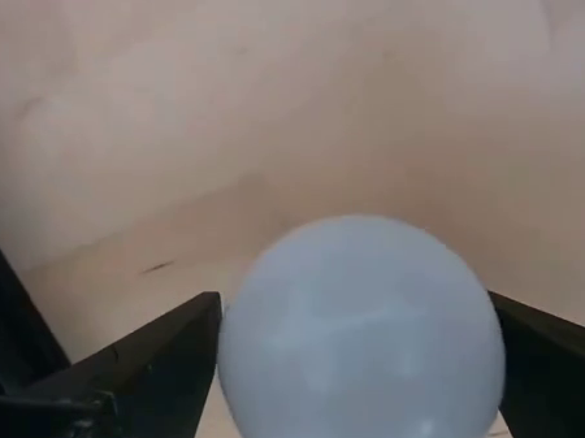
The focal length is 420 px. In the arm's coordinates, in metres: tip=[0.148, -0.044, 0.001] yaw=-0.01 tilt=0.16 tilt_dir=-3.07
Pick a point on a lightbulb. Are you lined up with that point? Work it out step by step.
Lightbulb: at (362, 355)
Where the gripper would land: (342, 311)
Gap right in the image ~ 0.006 m
Gap up in the image ~ 0.010 m (measured parallel to the ground, though from here the point appears below the landing spot)
Image right, in the arm's axes = (cos(yaw), sin(yaw)) = (cos(-0.01), sin(-0.01)) = (1.000, -0.010)
Image up, in the arm's axes = (-sin(yaw), cos(yaw)) = (0.010, 1.000)
Move = gap right * image right + gap up * image up = 0.006 * (1.000, -0.010) + 0.010 * (0.010, 1.000) = (0.006, 0.010) m
Goal = tip + move = (0.148, -0.044) + (0.006, 0.010) = (0.154, -0.034) m
Distance to move = sqrt(0.006**2 + 0.010**2) = 0.012 m
Lined up (within 0.02 m)? 0.012 < 0.02, so yes
